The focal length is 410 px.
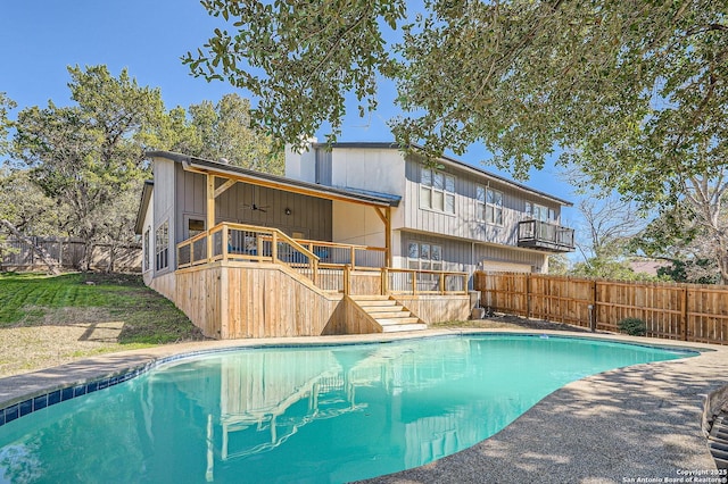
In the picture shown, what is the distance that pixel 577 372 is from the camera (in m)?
7.85

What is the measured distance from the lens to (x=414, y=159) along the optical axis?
49.7 feet

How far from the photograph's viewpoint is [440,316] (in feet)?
46.2

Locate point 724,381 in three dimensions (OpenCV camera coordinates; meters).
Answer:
(4.81, 1.86, 5.46)

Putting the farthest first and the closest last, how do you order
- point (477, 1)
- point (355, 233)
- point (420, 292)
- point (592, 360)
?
point (355, 233) > point (420, 292) > point (592, 360) > point (477, 1)

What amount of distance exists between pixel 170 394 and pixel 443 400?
3.94 metres

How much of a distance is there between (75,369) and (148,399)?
5.06ft

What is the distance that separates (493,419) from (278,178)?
866 cm

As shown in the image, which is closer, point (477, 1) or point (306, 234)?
point (477, 1)

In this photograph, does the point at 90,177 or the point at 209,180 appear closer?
the point at 209,180

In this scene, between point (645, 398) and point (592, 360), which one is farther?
point (592, 360)

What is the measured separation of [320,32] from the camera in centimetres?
326

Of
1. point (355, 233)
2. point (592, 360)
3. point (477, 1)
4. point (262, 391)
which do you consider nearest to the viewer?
point (477, 1)

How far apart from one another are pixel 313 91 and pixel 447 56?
5.75 ft

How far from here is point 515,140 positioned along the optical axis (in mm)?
6242

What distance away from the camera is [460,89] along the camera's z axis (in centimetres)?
461

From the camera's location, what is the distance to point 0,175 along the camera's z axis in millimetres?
18906

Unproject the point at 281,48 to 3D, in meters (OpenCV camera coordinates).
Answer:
(-0.69, -1.61, 3.40)

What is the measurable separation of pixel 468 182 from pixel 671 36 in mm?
11712

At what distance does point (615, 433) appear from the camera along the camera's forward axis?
355 centimetres

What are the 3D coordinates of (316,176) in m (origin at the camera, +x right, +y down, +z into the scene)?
(-2.00, -2.77, 17.34)

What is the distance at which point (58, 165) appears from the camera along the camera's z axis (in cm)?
2073

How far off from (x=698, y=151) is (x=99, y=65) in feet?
84.1
